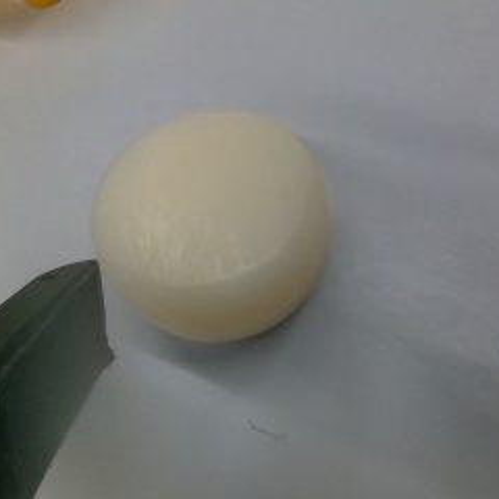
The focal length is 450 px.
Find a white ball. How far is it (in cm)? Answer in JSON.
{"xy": [213, 219], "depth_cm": 11.8}
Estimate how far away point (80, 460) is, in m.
0.131
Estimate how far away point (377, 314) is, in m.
0.137
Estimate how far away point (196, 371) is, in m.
0.137
